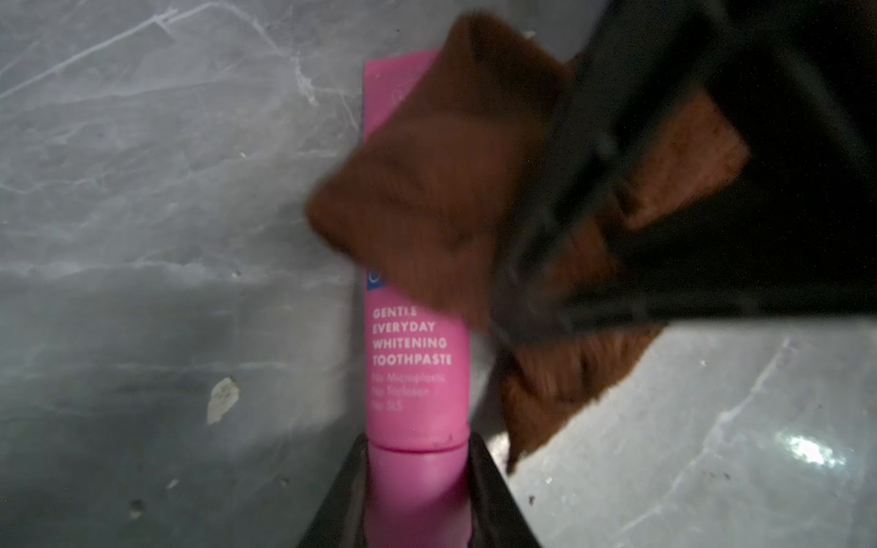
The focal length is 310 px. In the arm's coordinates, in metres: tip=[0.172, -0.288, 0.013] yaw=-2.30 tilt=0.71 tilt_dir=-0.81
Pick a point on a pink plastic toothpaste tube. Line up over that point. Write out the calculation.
Pink plastic toothpaste tube: at (412, 370)
Where the gripper would land: (427, 448)
Error right in the picture ~ -0.004 m
Error up in the picture ~ 0.023 m
Picture right, in the arm's axes = (cos(yaw), sin(yaw)) = (cos(-2.30), sin(-2.30)) = (-0.666, -0.746)
Picture up, in the arm's axes = (-sin(yaw), cos(yaw)) = (0.746, -0.666)
Move = error right * picture right + error up * picture up = -0.004 * (-0.666, -0.746) + 0.023 * (0.746, -0.666) = (0.020, -0.012) m
New position = tip + move = (0.172, -0.288) + (0.020, -0.012) = (0.192, -0.300) m
Length of the move = sqrt(0.020**2 + (-0.012)**2) = 0.023 m
Lined up to begin with (within 0.02 m)? 0.023 >= 0.02, so no
